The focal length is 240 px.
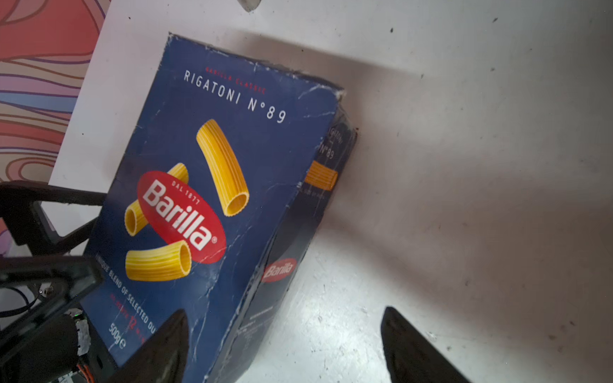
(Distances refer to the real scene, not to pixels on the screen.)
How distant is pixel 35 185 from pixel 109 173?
142 mm

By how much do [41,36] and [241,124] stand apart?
0.476m

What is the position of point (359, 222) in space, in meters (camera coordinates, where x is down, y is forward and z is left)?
(0.020, 0.171, -0.035)

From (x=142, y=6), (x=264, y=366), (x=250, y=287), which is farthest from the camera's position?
(x=142, y=6)

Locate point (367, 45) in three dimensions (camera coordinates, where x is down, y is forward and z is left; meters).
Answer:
(-0.102, 0.180, -0.044)

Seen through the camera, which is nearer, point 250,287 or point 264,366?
point 250,287

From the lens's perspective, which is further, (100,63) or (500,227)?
(100,63)

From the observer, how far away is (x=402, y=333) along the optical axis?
0.083 m

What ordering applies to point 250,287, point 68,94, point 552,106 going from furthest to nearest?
point 68,94
point 552,106
point 250,287

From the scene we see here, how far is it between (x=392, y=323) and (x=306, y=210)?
0.224ft

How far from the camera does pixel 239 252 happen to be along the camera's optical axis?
124mm

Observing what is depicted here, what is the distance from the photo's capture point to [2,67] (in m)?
0.310

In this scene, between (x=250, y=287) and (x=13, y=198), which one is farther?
(x=13, y=198)

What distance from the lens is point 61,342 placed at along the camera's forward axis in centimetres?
23.5

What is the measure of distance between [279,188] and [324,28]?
146 mm

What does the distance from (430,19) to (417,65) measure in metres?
0.030

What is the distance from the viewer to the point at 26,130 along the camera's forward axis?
14.06 inches

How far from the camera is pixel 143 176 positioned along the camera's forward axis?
15.8cm

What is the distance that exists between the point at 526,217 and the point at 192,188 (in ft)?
0.615

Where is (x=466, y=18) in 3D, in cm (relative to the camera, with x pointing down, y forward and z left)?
(-10.2, 15.9, -9.9)

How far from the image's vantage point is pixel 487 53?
6.04 inches

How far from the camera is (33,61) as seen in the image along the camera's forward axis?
33.4cm

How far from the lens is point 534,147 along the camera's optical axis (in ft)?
0.467
